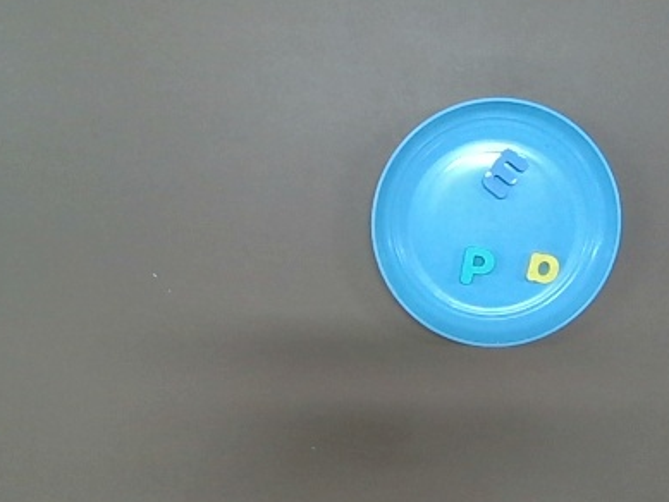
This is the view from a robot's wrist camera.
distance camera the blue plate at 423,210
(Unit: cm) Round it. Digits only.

54

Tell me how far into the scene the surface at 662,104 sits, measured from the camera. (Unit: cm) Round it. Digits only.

52

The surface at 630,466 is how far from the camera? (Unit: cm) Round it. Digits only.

55

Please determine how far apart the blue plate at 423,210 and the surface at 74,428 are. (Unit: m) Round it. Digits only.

0.36

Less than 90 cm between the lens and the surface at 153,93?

yep

